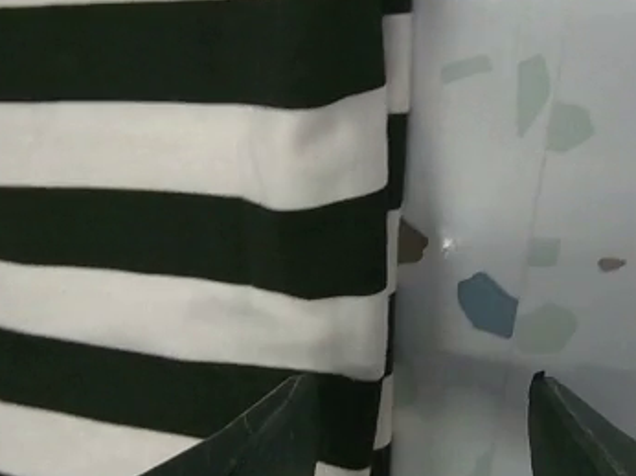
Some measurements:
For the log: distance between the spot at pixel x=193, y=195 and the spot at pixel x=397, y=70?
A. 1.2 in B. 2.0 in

B

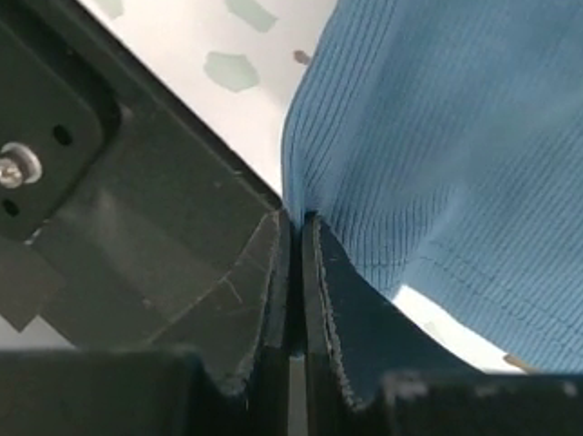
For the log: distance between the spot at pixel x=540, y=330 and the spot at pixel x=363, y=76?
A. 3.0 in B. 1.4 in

A

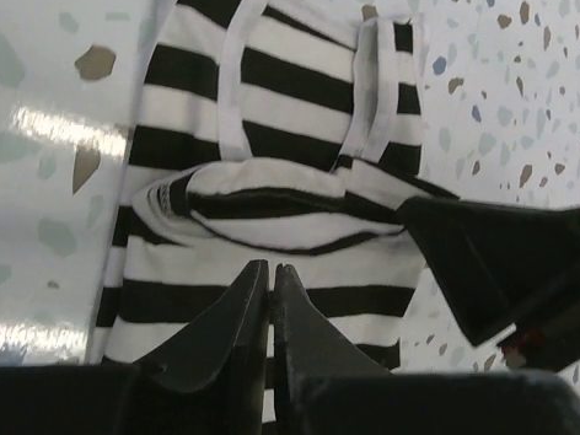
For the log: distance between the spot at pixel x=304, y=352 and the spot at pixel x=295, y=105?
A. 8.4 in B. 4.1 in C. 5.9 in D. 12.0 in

A

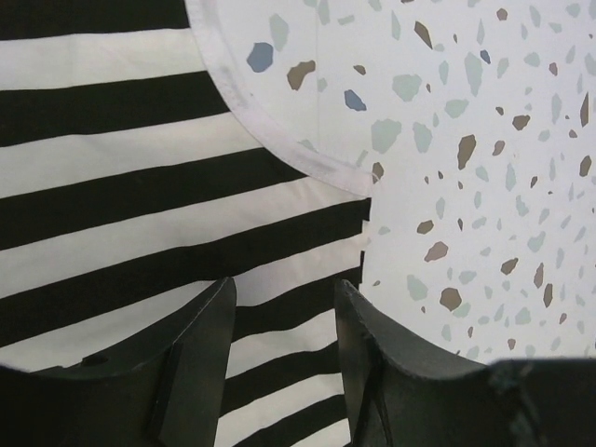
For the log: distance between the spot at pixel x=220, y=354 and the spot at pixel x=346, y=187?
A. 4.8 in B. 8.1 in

A

